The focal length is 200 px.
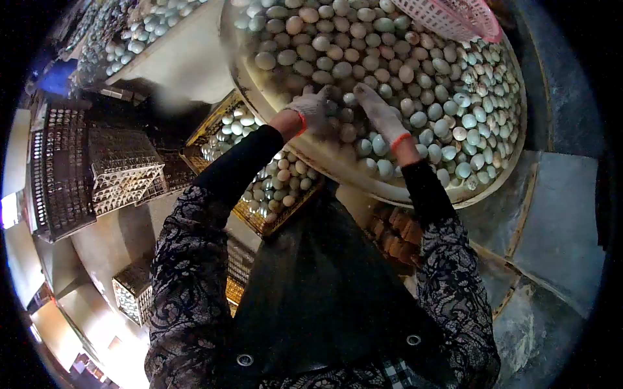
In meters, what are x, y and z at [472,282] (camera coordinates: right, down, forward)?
(0.216, 0.109, 0.176)

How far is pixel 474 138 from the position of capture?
37.7 centimetres

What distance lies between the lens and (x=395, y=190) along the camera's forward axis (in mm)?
381

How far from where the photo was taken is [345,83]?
400mm

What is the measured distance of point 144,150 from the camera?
67.2 centimetres

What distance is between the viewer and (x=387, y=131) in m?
0.336

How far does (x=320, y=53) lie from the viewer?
1.244 feet

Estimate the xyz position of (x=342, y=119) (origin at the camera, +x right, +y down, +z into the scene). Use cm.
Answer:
(7.7, -18.0, 41.8)

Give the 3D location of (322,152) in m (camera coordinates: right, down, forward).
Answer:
(0.031, -0.098, 0.406)

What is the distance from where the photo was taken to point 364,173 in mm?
415

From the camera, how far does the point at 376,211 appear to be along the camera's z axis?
1145 mm

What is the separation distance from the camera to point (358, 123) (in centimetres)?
42.1
